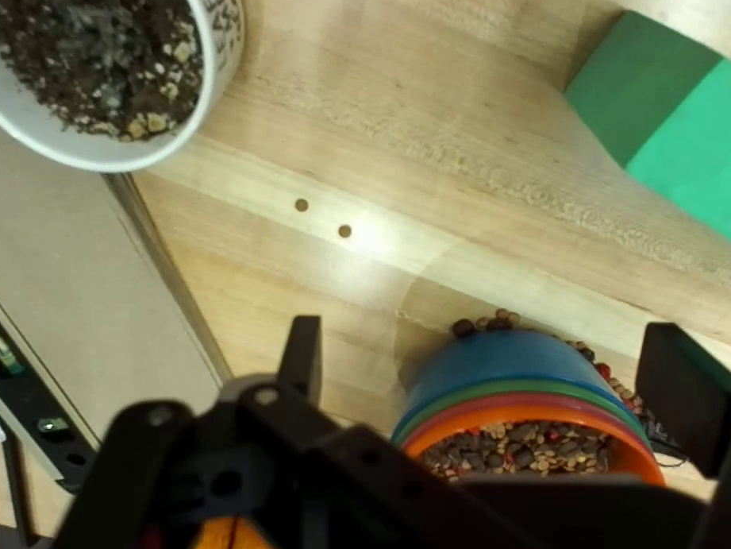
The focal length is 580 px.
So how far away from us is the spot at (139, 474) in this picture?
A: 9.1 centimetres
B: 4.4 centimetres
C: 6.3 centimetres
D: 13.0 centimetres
A: 9.1 centimetres
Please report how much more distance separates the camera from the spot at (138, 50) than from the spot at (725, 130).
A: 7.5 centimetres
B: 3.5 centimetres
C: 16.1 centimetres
B: 3.5 centimetres
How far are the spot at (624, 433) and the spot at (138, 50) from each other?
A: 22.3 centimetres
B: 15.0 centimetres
A: 22.3 centimetres
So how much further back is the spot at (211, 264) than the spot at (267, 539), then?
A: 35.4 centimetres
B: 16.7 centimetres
B: 16.7 centimetres
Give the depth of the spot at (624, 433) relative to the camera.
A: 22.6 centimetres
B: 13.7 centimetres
A: 22.6 centimetres
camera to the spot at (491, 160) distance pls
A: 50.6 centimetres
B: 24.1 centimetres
B: 24.1 centimetres
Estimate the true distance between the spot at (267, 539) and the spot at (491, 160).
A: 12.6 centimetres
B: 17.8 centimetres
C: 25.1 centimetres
B: 17.8 centimetres
